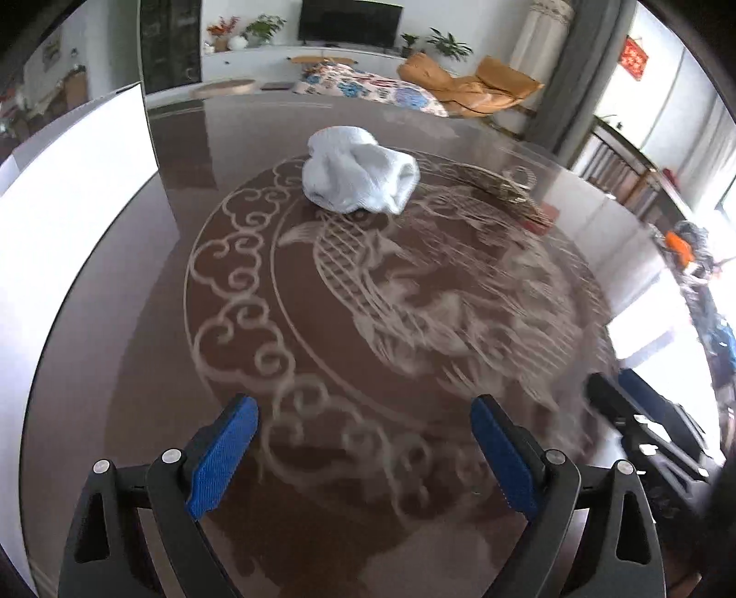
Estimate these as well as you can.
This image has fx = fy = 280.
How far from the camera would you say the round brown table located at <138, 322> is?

13.0 centimeters

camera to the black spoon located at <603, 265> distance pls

no black spoon in this image

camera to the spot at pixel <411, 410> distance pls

13.3 centimeters

